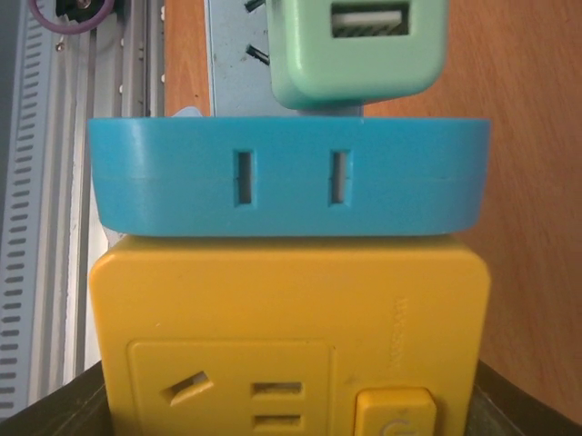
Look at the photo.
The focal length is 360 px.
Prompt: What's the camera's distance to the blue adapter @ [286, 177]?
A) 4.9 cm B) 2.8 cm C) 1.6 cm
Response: A

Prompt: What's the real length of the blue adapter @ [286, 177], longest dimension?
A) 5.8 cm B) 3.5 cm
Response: A

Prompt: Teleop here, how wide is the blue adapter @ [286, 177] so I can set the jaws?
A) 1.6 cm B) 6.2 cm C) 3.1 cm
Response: A

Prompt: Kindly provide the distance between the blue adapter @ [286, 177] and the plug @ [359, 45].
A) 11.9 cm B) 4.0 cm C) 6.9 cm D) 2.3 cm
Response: D

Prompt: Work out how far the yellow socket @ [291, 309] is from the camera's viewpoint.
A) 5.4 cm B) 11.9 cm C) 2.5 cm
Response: A

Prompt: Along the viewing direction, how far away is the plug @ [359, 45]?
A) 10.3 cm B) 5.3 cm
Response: B

